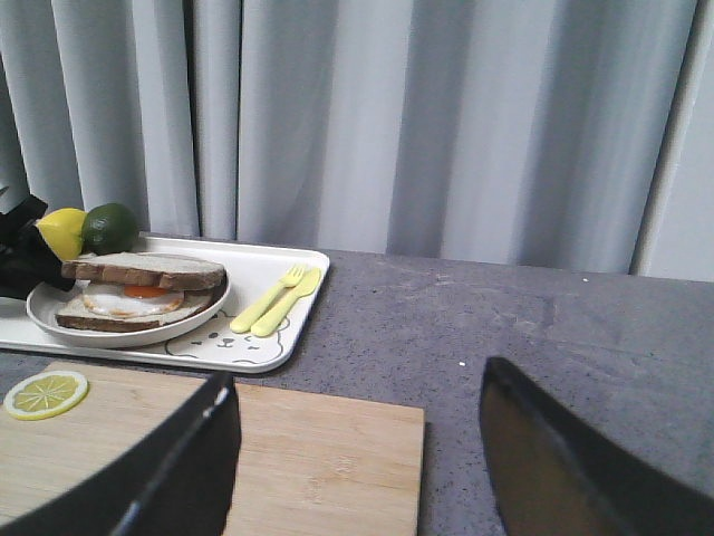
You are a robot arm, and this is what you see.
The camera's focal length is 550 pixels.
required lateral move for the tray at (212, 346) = left
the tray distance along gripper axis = 14.6 inches
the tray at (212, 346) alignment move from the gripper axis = left: 5.6 inches, down: 7.9 inches
